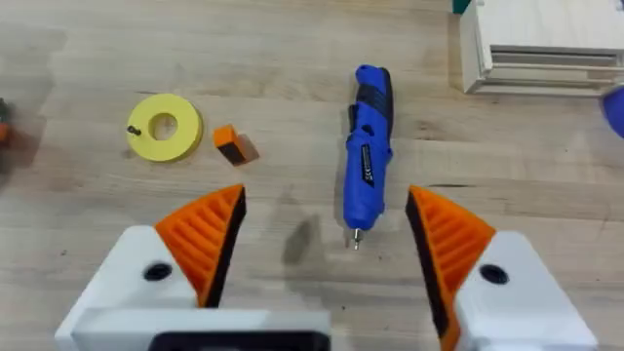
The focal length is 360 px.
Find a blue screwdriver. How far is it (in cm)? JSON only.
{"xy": [371, 111], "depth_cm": 42.5}
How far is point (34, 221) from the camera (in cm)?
43.3
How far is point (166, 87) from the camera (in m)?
0.47
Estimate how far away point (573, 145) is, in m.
0.45
